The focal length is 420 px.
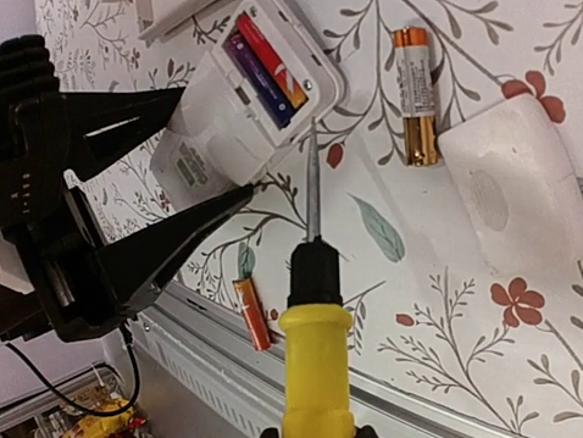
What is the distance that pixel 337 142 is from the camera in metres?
0.16

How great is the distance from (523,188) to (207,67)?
0.13 m

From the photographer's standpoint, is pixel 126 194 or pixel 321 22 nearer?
pixel 321 22

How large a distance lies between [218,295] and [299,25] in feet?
0.60

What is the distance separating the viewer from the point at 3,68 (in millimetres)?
79

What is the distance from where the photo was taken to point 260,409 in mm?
273

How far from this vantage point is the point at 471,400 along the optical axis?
142mm

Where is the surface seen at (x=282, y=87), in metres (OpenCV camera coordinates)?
(-0.004, -0.048, 0.146)

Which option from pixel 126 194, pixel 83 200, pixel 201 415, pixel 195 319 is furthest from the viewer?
pixel 201 415

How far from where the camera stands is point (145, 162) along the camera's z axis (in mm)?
295

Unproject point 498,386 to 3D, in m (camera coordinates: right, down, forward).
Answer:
(0.075, 0.061, 0.131)

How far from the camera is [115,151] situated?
0.20 m

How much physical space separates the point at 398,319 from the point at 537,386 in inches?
2.41

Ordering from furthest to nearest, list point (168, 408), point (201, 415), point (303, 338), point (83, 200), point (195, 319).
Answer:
1. point (168, 408)
2. point (201, 415)
3. point (195, 319)
4. point (83, 200)
5. point (303, 338)

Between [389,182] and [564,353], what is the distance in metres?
0.09

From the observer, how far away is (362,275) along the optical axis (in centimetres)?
16.7

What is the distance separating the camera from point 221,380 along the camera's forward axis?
1.009 feet

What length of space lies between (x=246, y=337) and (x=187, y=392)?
0.587ft

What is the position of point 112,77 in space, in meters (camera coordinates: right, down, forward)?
(-0.145, -0.114, 0.304)

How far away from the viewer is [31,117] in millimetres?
79

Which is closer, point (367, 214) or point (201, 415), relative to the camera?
point (367, 214)

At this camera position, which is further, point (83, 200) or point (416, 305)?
point (83, 200)

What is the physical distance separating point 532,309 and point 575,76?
2.84 inches
